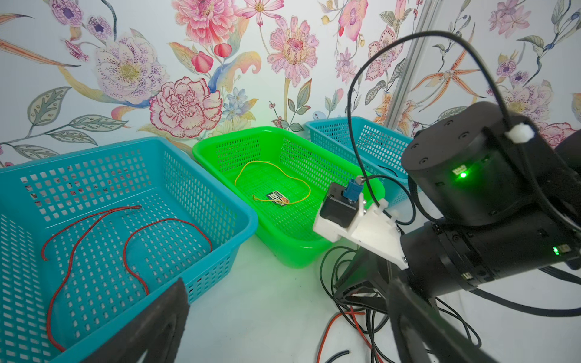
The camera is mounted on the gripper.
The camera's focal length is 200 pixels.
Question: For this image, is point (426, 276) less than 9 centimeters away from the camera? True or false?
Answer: false

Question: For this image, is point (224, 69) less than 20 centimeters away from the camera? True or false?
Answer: false

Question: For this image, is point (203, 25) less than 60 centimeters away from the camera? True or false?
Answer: true

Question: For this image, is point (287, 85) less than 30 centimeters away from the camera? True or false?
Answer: false

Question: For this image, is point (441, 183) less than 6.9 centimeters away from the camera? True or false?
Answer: false

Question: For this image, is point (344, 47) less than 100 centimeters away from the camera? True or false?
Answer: true

